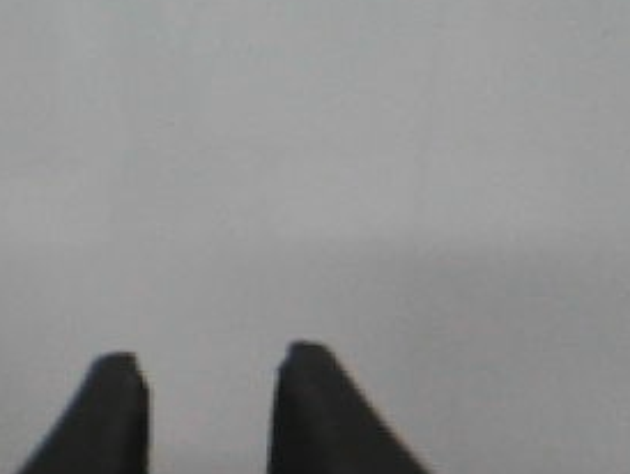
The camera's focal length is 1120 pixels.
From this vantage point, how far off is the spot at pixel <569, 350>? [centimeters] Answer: 29.0 centimeters.
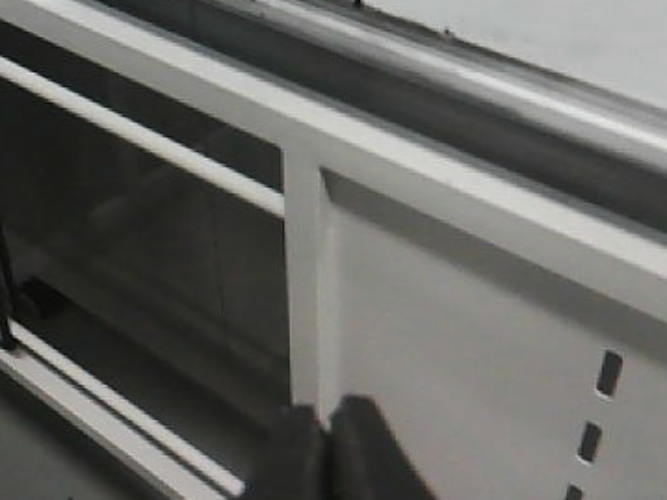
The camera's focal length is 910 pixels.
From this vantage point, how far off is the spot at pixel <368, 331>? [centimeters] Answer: 41.8 centimeters.
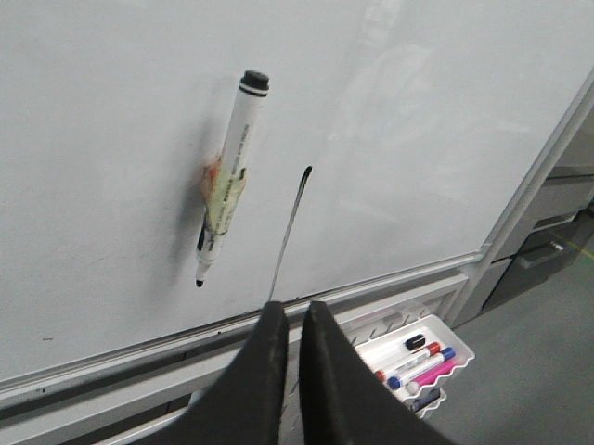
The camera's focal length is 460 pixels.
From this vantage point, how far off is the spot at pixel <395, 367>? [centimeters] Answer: 60.5 centimeters.
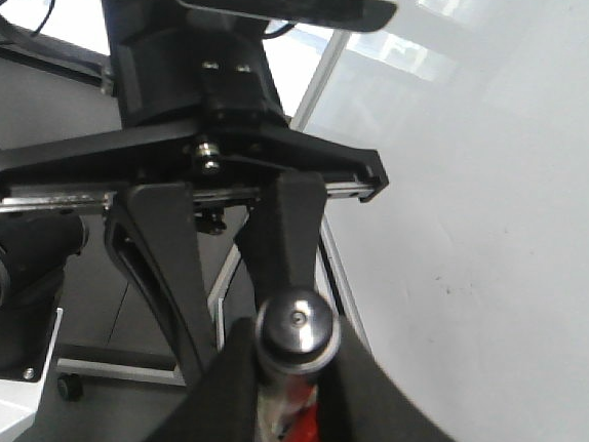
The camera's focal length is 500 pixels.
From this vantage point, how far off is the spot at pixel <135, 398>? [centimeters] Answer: 123.2 centimeters.
